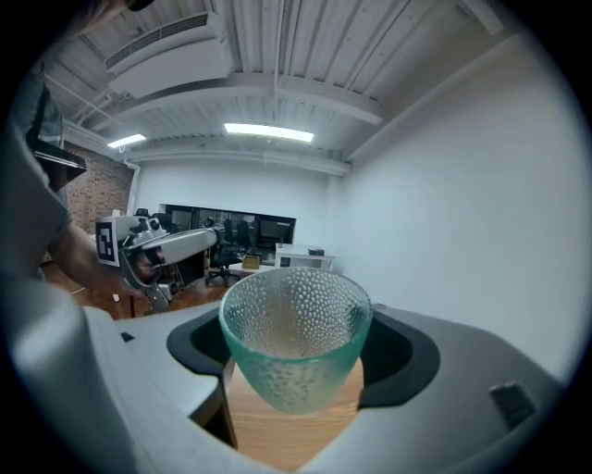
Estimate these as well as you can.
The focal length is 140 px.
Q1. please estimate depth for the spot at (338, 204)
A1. 254.6 cm.

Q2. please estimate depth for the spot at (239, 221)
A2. 297.3 cm.

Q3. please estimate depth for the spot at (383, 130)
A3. 123.7 cm.

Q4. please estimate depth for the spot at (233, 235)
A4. 301.0 cm.

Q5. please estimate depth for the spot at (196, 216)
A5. 285.0 cm.

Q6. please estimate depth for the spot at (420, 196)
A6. 91.9 cm.

